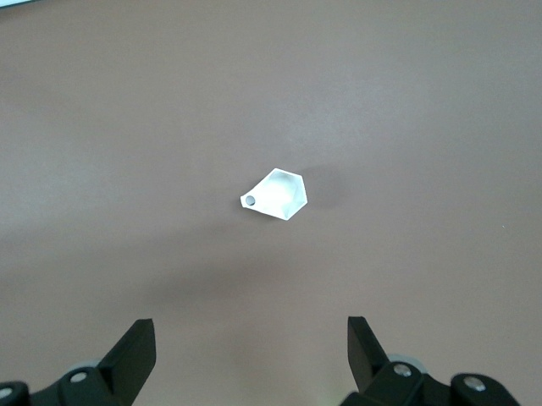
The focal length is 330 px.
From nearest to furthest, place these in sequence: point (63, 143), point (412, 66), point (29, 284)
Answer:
point (412, 66) → point (63, 143) → point (29, 284)

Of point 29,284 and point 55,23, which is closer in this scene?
point 55,23

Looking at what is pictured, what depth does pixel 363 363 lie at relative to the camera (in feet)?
0.414

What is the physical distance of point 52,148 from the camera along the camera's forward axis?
0.631m

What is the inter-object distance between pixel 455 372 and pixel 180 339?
565 millimetres

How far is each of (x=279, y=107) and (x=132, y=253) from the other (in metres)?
0.407

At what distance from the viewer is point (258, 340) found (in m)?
0.669

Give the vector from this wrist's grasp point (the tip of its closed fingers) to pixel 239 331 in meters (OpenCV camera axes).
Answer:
(-0.058, 0.200, 0.505)

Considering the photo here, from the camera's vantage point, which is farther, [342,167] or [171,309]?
[171,309]

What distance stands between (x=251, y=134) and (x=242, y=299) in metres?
0.328

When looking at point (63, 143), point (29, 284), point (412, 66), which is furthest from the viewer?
point (29, 284)

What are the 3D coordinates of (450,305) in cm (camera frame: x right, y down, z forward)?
(35.1, 20.0, 64.1)

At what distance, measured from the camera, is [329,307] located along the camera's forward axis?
2.145 feet

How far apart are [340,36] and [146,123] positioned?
0.393 meters

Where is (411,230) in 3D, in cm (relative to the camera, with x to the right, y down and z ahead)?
(26.5, 5.0, 62.7)

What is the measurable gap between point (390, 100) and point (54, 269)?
74.1 centimetres

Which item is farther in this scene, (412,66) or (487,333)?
(487,333)

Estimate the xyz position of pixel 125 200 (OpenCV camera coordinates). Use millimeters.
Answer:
(-289, -8, 640)

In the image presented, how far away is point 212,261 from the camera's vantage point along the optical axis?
2.138ft

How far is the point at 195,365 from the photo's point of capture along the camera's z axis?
2.239 ft

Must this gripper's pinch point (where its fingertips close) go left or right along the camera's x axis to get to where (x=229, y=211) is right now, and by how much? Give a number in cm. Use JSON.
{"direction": "left", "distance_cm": 7.3}

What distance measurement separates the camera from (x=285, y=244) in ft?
2.106

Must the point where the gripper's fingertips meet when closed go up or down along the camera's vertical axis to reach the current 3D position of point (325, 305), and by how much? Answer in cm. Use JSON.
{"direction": "down", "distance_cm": 14.3}

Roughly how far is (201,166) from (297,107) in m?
0.213

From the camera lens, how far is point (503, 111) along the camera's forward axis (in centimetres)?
59.1

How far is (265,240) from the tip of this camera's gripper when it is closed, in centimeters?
47.9

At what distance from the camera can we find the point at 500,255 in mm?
625
